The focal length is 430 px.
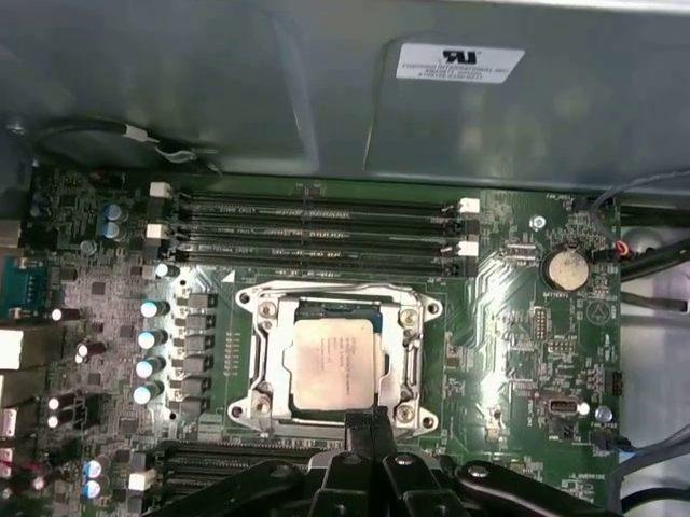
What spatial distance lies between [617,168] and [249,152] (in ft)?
0.531

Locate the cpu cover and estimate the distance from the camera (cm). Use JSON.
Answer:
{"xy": [275, 357], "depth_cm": 20.5}

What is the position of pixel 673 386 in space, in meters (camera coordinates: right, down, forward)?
(0.178, 0.066, 0.227)

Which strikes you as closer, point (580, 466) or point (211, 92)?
point (211, 92)

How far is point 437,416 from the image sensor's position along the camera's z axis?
0.210m

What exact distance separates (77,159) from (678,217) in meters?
0.310

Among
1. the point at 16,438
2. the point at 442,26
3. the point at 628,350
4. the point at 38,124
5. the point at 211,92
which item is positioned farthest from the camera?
the point at 628,350

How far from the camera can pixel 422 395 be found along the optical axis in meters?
0.210

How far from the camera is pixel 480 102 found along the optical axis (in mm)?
131

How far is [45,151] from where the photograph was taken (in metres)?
0.176

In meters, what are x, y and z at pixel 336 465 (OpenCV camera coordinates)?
(-0.001, 0.050, 0.105)

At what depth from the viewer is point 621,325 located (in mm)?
229

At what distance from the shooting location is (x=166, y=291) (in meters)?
0.214

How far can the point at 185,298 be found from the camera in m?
0.213

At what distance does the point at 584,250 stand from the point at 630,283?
1.59 inches

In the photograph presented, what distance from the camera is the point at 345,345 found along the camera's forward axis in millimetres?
204

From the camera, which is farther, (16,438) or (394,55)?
(16,438)

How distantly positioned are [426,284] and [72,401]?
183 millimetres
